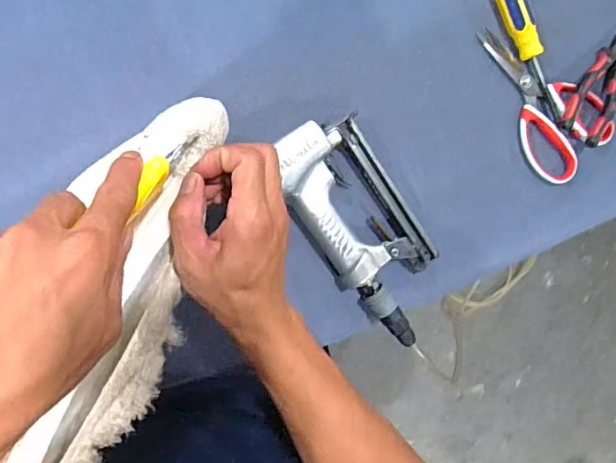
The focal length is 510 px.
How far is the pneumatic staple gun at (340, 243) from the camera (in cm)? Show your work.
Edges: (288, 133), (414, 341)
Real size ≈ 25.2 cm
Apparent size = √((414 - 288)² + (341 - 133)²) = 243 px
Distance = focal length · real size / apparent size = 510 · 25.2 / 243 = 52.9 cm
